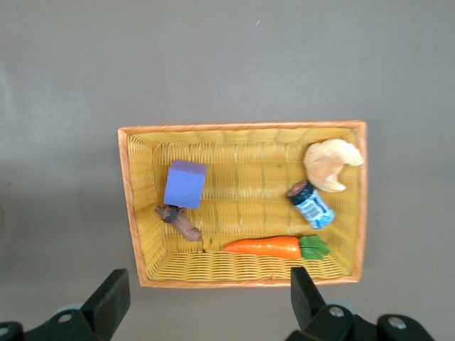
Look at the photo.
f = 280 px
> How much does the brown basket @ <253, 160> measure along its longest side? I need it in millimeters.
I'd say 399 millimetres.
